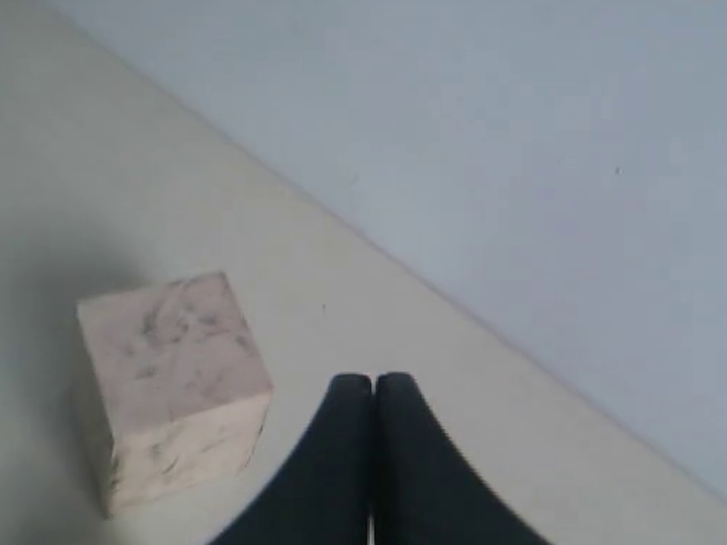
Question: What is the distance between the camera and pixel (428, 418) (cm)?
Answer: 10.1 centimetres.

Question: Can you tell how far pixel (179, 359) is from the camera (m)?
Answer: 0.351 metres from the camera.

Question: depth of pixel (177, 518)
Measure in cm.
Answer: Its depth is about 38.0 centimetres.

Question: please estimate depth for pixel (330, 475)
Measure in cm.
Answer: It's about 8.6 centimetres away.

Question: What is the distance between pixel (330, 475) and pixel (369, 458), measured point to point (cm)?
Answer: Around 1.3 centimetres.

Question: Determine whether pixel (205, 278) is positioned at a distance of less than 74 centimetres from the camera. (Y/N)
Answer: Y

